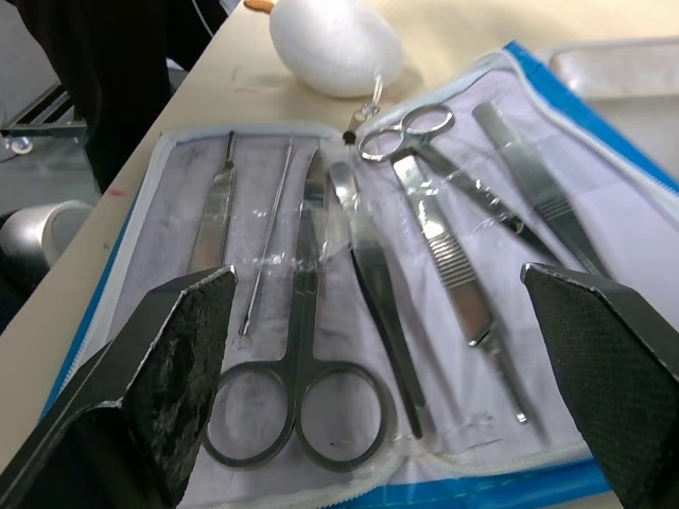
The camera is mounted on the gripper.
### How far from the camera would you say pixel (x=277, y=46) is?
24.3 cm

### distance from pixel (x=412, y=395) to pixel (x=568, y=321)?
4.0 cm

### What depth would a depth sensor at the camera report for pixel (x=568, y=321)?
8.5 cm

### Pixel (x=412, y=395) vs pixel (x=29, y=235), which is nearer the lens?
Pixel (x=412, y=395)

